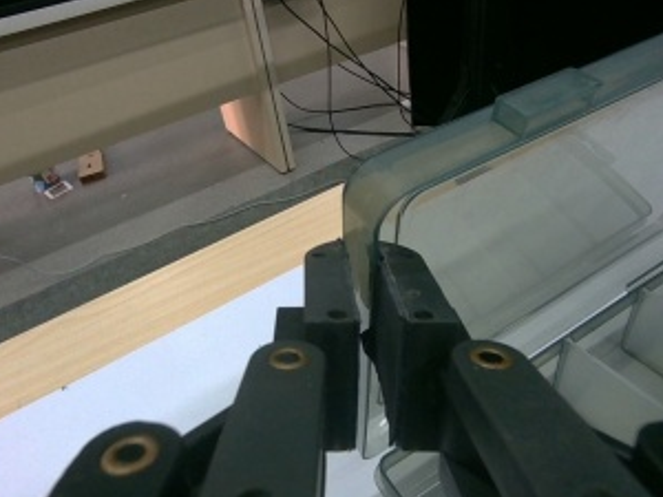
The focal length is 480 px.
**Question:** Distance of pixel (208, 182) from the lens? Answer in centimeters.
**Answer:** 188.8 centimeters

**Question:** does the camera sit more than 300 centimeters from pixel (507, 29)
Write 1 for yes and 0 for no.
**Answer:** 0

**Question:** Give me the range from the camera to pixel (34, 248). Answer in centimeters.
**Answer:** 167.6 centimeters

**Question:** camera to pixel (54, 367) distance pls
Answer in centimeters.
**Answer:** 31.7 centimeters

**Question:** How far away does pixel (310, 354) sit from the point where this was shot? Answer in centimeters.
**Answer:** 7.2 centimeters

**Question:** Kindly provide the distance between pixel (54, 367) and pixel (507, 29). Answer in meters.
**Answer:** 1.286 meters

